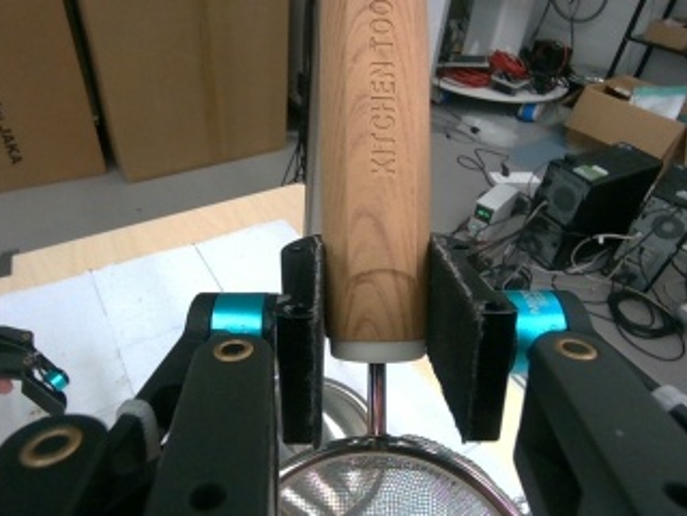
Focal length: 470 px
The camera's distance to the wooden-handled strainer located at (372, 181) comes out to 0.1 m.
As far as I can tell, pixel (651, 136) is 2.2 m from the camera.
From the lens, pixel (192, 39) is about 1.7 m away.
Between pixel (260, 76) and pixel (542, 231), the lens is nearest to pixel (542, 231).
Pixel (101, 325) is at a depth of 0.5 m.
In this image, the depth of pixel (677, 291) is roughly 1.6 m.
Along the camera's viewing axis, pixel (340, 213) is 0.1 m out.
